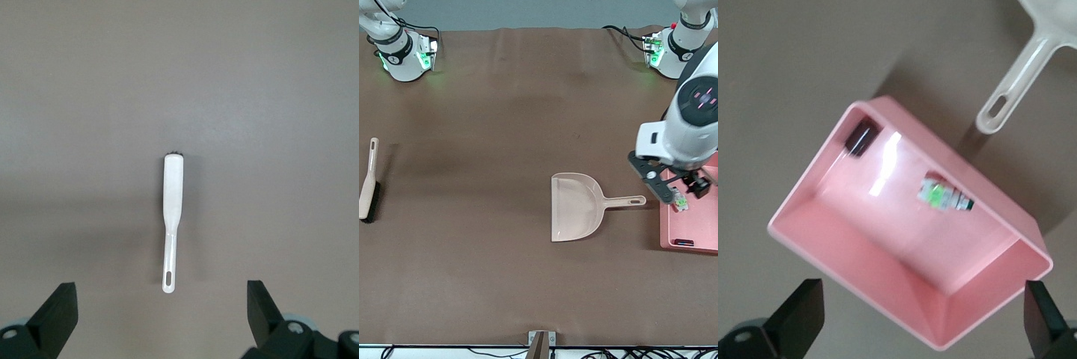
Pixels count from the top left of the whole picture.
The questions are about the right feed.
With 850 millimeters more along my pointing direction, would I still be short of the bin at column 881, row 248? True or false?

false

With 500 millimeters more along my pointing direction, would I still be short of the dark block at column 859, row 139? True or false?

false

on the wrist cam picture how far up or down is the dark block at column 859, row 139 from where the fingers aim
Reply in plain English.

Should be 80 millimeters up.

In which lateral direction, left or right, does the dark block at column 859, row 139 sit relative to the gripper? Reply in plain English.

Left, as far as I can tell.

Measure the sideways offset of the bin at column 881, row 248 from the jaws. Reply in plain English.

100 millimeters to the left to line up with the bin at column 881, row 248.

